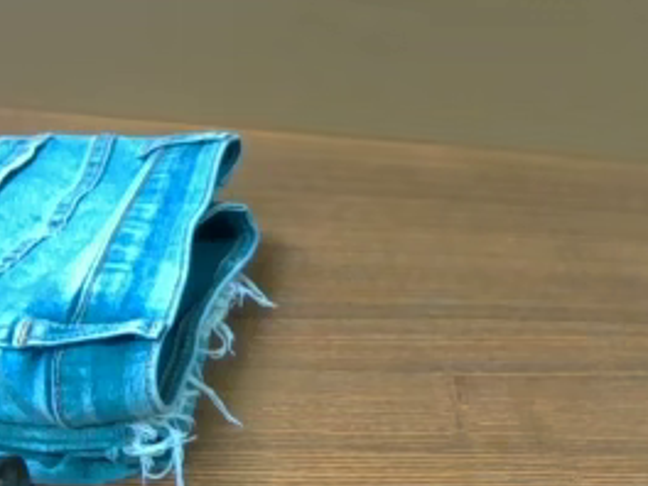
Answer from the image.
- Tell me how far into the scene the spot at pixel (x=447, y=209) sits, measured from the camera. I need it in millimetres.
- 530 millimetres
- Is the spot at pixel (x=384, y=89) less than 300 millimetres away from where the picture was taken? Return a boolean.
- false
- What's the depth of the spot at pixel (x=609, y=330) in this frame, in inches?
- 16.9 inches
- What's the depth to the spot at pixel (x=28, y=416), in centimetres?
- 30.0 centimetres
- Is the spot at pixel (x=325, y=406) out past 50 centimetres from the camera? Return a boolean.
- false
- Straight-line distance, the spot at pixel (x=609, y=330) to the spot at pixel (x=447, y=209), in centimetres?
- 14.5 centimetres
